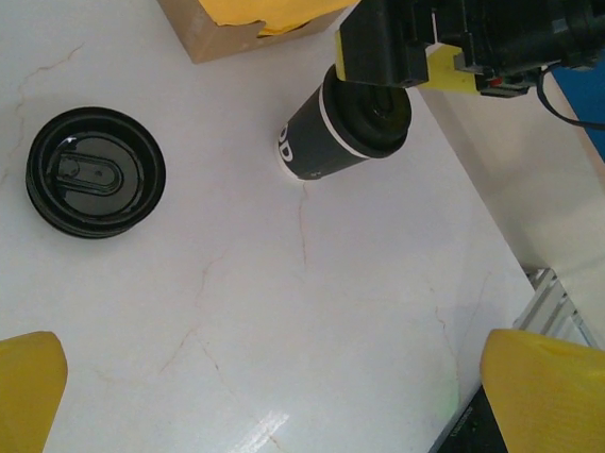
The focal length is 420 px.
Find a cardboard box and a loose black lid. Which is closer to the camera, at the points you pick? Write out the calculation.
Cardboard box: pixel (203, 36), depth ≈ 38.3 cm
Loose black lid: pixel (95, 171), depth ≈ 29.9 cm
Comparison: 29.9 < 38.3
Answer: loose black lid
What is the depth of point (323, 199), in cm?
44.0
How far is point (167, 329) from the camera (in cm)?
32.2
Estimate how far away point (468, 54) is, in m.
0.234
